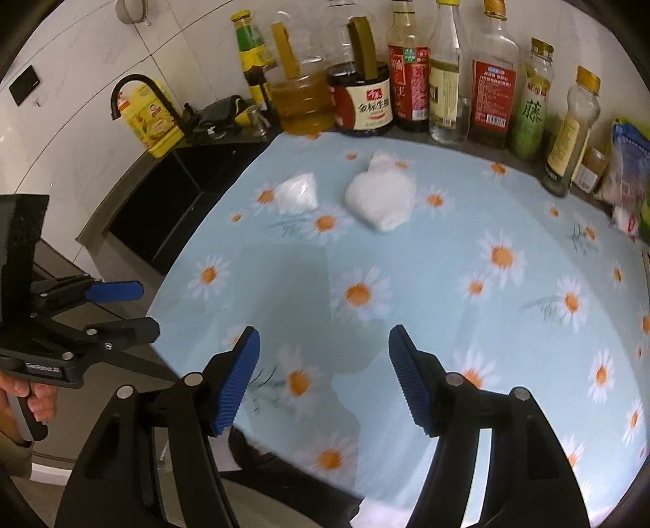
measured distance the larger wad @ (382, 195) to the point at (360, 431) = 215 mm
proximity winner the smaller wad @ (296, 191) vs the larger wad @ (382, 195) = The larger wad
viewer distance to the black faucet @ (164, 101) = 436 mm
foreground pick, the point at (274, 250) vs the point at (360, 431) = The point at (360, 431)
